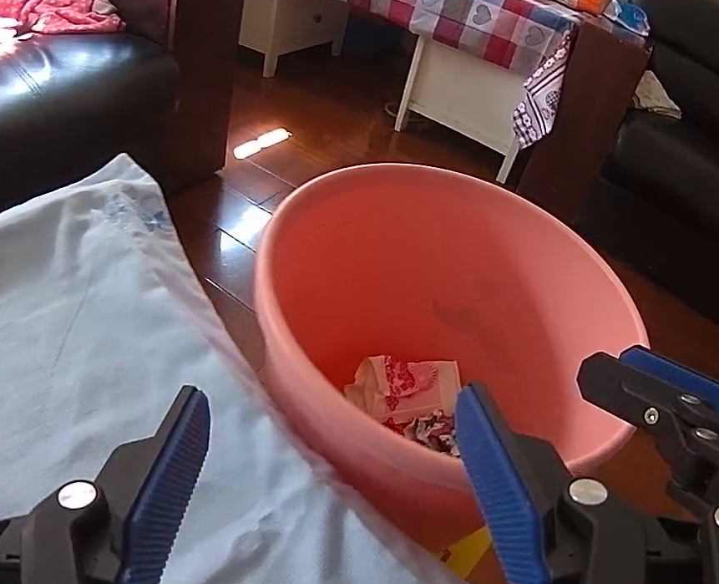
Query: Looking at this photo, what's the depth of the surface at x=378, y=107? [millimetres] Roughly is fine.
Result: 1631 mm
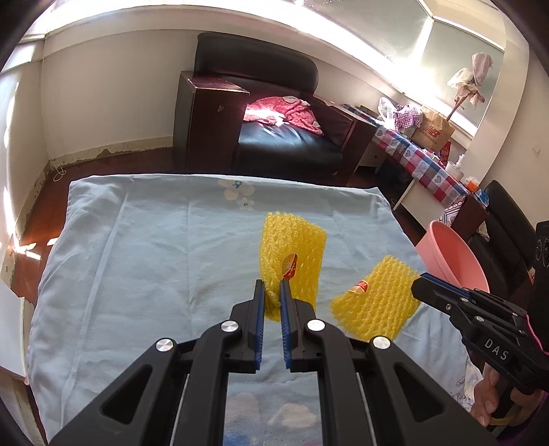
Query: Looking at this photo, what's the depth of the surface at x=325, y=133? [millimetres] Roughly is fine.
Result: 1036 mm
